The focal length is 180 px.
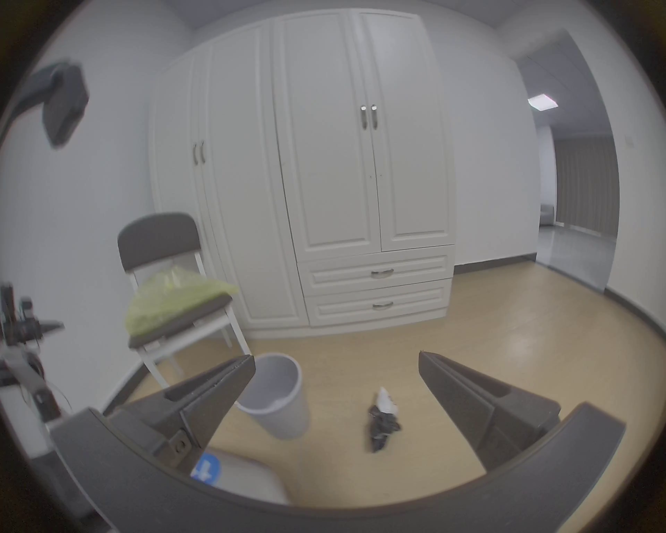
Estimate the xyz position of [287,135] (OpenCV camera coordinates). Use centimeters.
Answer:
(-19.5, -55.8, 64.3)

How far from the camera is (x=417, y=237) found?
0.79 meters

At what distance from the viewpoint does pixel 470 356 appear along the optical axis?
658mm

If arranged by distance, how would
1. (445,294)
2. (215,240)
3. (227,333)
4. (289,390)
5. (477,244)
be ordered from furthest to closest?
1. (477,244)
2. (227,333)
3. (445,294)
4. (215,240)
5. (289,390)

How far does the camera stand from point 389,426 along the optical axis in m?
0.39

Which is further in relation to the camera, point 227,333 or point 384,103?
point 227,333

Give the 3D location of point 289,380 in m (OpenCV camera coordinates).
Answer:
(-0.160, 0.412, 0.583)

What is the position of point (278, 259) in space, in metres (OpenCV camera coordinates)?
(-0.257, -0.039, 0.829)

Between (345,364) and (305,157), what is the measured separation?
929 millimetres

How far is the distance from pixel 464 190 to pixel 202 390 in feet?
5.73

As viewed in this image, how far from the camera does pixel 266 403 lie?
22.19 inches

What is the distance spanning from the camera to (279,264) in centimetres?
83.9

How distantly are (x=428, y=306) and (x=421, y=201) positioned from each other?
22.13 inches

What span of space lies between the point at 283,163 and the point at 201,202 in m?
0.46

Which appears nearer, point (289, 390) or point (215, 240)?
point (289, 390)

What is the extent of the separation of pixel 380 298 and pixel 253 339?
0.79 m

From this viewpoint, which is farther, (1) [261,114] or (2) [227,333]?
(2) [227,333]

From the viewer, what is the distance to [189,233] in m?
0.71

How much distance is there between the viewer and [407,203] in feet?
2.44

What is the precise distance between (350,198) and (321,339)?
74.2 cm

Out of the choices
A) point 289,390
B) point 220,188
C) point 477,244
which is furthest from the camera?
point 477,244

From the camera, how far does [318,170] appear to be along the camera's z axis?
699 mm

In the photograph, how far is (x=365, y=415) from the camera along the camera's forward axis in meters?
0.53
